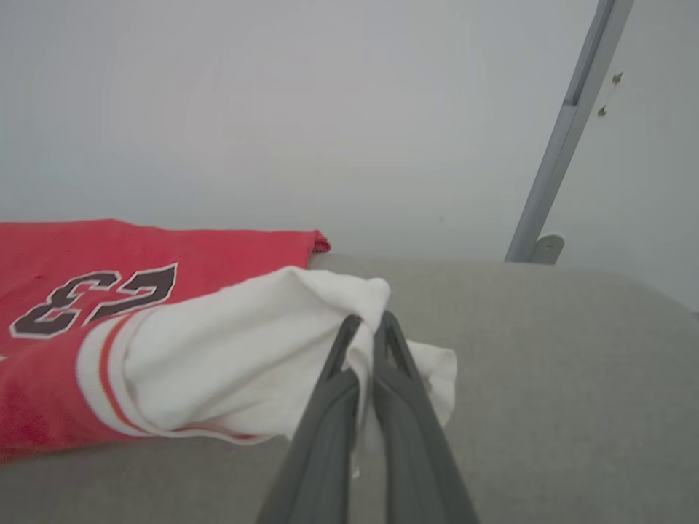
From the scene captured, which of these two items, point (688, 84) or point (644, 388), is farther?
point (688, 84)

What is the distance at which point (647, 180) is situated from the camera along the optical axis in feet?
1.44

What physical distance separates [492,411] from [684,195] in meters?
0.46

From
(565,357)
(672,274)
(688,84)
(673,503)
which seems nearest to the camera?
(673,503)

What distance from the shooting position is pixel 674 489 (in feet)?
0.67

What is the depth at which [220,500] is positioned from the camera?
0.19m

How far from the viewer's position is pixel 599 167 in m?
0.43

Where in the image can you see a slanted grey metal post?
(551, 168)

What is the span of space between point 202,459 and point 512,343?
9.11 inches

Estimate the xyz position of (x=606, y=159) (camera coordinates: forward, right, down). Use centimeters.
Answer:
(42.4, 31.5, -12.6)

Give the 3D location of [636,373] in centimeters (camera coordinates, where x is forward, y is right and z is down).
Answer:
(26.8, 22.4, 8.8)

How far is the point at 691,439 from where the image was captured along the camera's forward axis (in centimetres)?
22.9

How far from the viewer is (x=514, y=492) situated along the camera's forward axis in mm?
198

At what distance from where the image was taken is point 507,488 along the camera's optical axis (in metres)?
0.20

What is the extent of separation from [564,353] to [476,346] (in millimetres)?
73

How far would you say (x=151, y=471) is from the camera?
0.20 m

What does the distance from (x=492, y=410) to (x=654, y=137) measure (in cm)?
40.4

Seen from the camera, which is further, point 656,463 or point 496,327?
point 496,327
